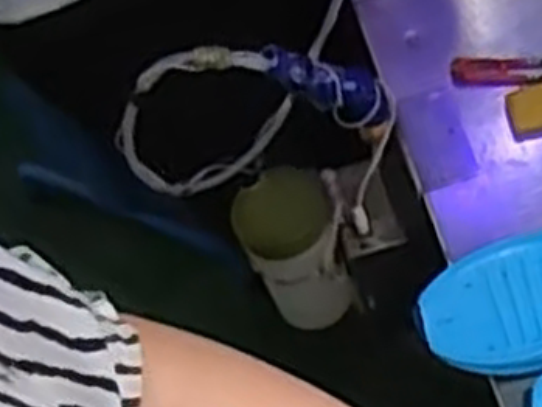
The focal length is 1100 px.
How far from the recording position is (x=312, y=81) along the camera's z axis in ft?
2.520

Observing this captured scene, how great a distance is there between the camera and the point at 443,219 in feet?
2.672

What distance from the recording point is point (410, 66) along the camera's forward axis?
879 mm

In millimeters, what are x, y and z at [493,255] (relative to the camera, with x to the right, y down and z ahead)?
(153, 35, 743)

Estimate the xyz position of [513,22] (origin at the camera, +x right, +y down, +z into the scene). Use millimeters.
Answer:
(196, -147, 887)

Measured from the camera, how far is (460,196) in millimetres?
813

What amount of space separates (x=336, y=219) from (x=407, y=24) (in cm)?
17.1

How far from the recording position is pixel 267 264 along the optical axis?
909 mm

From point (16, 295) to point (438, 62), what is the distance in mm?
611

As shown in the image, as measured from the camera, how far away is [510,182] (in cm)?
81.1

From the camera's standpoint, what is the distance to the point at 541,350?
2.292 feet

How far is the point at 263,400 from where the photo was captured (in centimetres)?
39.6

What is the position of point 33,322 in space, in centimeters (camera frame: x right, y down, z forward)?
(-6.7, 3.4, 32.3)

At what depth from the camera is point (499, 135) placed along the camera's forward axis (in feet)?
2.692
